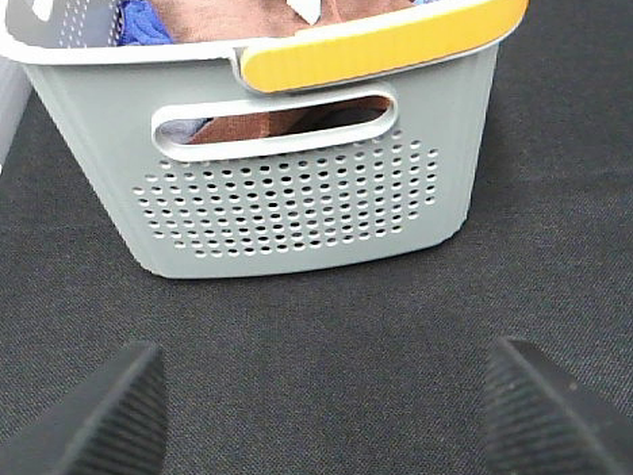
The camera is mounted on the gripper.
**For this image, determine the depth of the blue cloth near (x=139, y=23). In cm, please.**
~50.1 cm

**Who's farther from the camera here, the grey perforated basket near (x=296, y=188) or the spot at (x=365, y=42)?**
the grey perforated basket near (x=296, y=188)

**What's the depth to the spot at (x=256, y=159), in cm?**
~34.9 cm

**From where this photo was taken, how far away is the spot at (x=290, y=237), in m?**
~0.404 m

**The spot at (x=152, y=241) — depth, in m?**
~0.405 m

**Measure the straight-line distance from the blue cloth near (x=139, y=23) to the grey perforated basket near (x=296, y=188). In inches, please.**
~8.8 in

